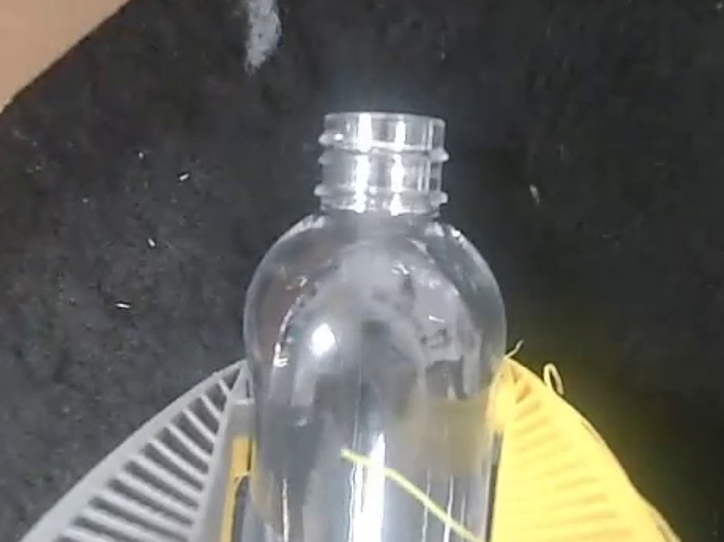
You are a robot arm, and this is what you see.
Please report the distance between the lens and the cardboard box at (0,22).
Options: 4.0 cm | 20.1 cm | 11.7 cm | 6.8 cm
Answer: 11.7 cm
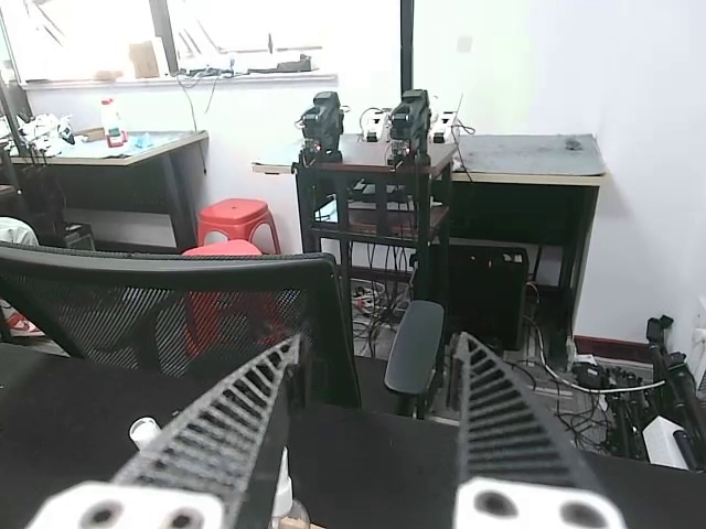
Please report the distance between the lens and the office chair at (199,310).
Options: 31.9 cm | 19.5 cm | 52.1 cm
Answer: 52.1 cm
